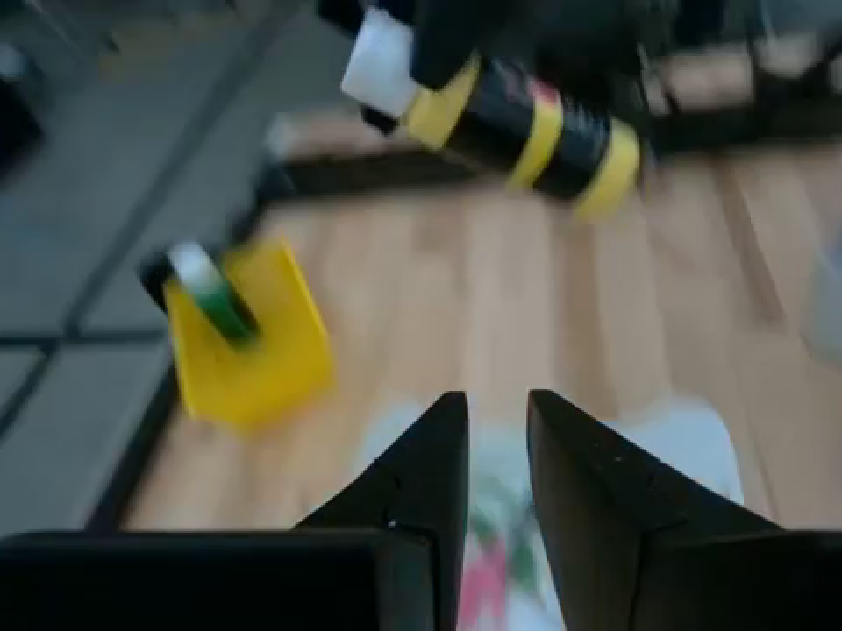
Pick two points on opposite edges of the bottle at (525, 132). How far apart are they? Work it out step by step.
True size ≈ 10.5 cm
Edge pixels: (353, 53), (635, 182)
Apparent size = √((635 − 353)² + (182 − 53)²) = 310 px
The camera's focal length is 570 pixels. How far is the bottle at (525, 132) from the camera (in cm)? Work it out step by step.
Distance from the camera = focal length × true size / apparent size = 570 × 10.5 / 310 = 19.3 cm
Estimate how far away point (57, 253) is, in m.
2.327
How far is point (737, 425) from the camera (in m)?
0.371
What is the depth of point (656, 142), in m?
0.544
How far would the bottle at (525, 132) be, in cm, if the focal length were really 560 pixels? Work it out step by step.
Distance from the camera = focal length × true size / apparent size = 560 × 10.5 / 310 = 19.0 cm
